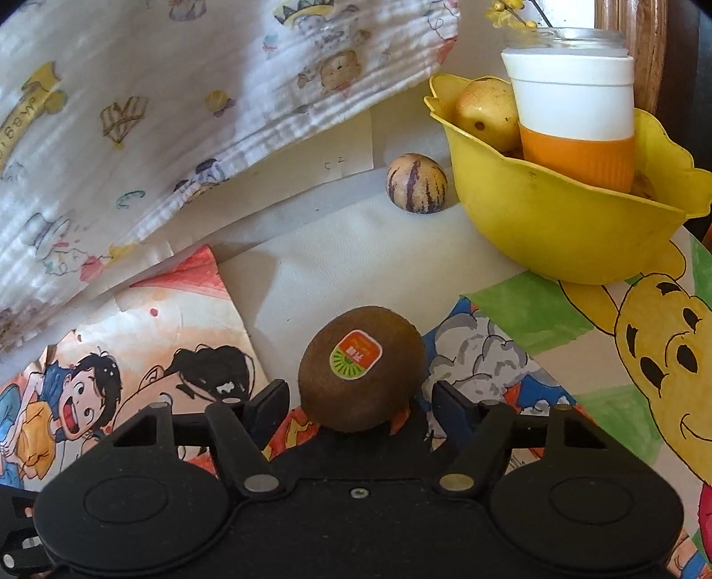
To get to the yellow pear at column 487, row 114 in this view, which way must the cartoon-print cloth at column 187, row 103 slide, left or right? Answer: right
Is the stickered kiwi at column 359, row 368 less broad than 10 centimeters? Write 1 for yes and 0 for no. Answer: 1
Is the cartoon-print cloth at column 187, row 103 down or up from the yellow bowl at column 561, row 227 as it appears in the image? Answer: up
